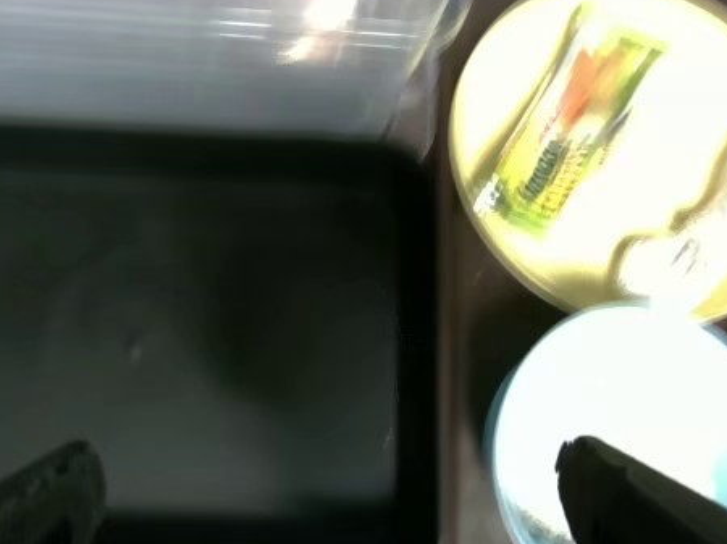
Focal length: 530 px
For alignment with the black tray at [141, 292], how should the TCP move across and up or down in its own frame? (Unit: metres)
The alignment correction needed for the black tray at [141, 292] in the gripper frame is 0.088 metres left and 0.043 metres down.
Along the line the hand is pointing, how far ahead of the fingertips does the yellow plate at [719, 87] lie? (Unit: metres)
0.234 metres ahead.
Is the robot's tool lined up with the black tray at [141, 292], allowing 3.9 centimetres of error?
no
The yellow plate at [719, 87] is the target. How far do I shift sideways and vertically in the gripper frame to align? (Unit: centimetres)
The in-plane displacement from the gripper axis to the yellow plate at [719, 87] amounts to 21.7 centimetres right and 4.2 centimetres up.
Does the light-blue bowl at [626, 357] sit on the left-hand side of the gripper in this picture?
no
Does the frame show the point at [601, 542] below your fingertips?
Yes.
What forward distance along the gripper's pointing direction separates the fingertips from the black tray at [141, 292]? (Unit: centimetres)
I'd say 15.0 centimetres.
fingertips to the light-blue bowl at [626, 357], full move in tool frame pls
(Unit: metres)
It's 0.144 metres right, 0.071 metres down and 0.138 metres forward.
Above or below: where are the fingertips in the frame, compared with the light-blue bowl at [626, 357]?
The fingertips appear below the light-blue bowl at [626, 357] in the frame.
